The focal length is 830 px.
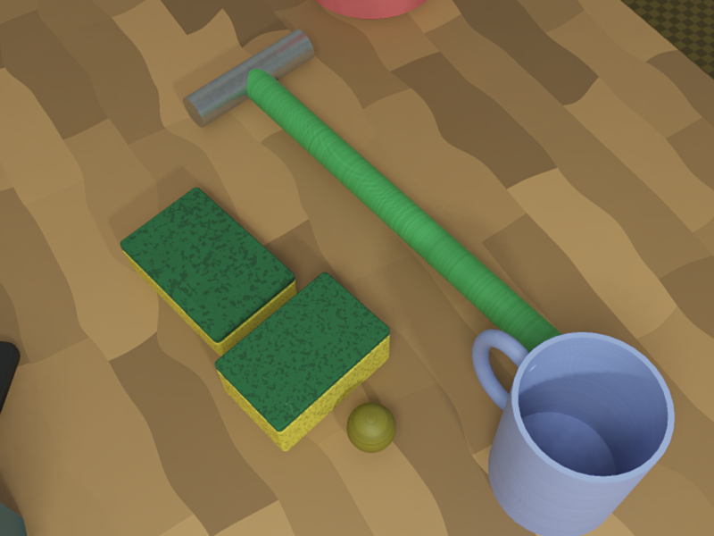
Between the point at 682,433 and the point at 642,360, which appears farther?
the point at 682,433

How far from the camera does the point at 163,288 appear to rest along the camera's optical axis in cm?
54.6

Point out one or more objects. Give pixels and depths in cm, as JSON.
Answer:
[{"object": "sponge", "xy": [304, 360], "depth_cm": 50.2}, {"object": "mug", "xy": [576, 424], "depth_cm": 51.5}, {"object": "ball", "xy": [371, 427], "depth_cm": 49.1}]

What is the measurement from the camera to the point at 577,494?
0.411 m

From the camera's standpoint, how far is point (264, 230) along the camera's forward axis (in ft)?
1.970

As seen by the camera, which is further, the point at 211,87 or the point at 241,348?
the point at 211,87

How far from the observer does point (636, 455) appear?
1.503 feet

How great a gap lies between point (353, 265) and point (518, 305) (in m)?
0.120

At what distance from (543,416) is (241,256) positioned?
0.723 ft

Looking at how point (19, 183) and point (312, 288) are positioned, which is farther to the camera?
point (19, 183)

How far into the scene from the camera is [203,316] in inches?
21.00

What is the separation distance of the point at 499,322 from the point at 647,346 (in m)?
0.100

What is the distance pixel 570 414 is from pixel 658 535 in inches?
3.29

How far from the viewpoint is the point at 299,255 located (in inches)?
23.18

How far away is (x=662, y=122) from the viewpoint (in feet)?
2.113

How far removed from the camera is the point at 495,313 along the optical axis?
1.768 feet

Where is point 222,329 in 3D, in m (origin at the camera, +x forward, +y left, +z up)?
(0.528, 0.085, -0.039)

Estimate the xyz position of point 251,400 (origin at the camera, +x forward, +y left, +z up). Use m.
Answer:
(0.489, 0.062, -0.078)
